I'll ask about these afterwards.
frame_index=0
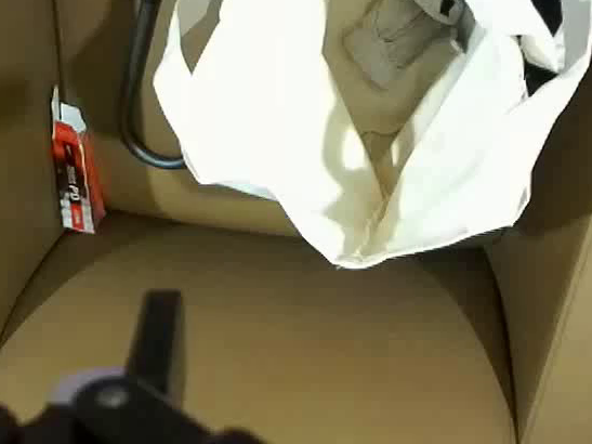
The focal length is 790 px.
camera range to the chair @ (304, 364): 82 centimetres.
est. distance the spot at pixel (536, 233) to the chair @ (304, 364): 27 centimetres.
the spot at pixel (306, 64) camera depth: 72 centimetres.
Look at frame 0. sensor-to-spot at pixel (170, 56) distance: 60 centimetres.
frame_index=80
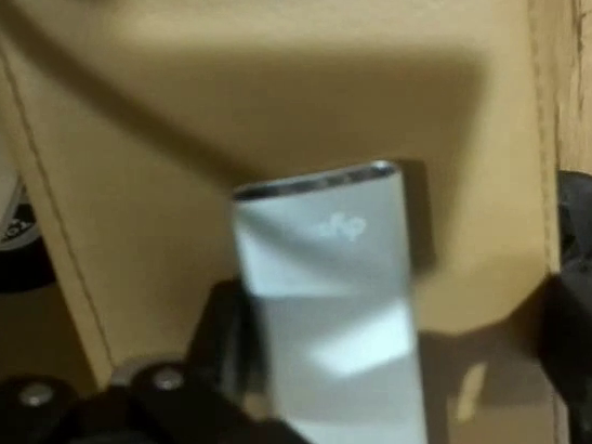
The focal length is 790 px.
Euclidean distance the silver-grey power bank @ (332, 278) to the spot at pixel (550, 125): 5 centimetres.
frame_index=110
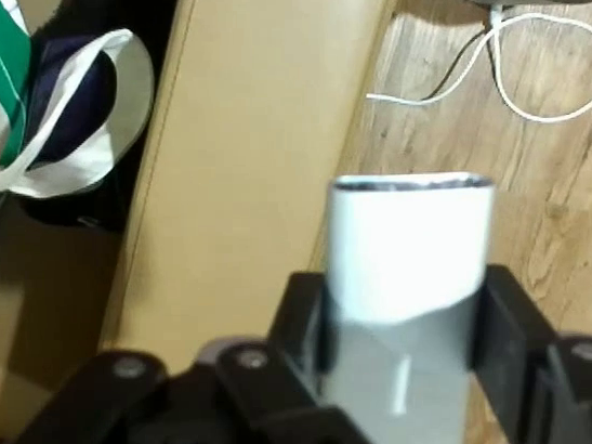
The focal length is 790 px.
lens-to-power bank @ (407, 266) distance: 16 centimetres.
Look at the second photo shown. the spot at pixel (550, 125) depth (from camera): 15 centimetres.
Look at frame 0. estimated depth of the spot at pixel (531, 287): 81 centimetres.
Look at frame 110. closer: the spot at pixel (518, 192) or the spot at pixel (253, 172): The spot at pixel (253, 172).
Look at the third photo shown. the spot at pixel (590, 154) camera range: 114 centimetres.
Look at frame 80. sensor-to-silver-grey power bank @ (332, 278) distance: 15 centimetres.
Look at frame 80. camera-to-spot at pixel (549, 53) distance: 15 centimetres.
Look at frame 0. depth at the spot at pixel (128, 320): 87 centimetres.
